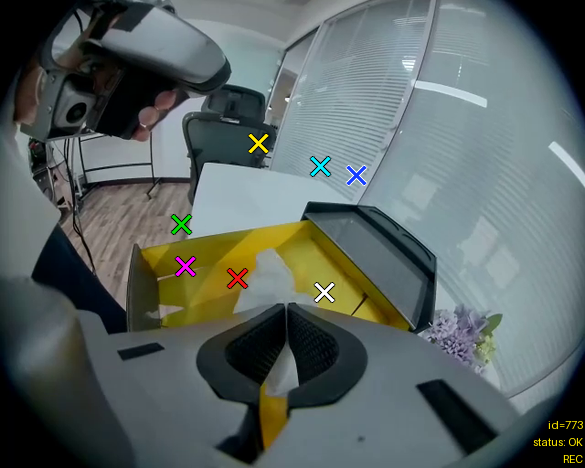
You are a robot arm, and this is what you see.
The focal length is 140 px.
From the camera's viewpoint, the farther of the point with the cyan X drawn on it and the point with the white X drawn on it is the point with the cyan X drawn on it.
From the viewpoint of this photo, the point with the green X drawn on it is 109.1 cm away.
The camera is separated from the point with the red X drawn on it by 14.9 cm.
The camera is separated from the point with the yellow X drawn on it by 67.1 cm.
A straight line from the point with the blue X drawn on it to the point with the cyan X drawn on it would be 26.8 cm long.
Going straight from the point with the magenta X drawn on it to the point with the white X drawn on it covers 17.1 cm.
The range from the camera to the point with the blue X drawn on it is 56.2 cm.
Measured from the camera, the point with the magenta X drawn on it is 12.7 cm away.
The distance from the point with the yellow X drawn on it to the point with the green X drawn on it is 103.7 cm.
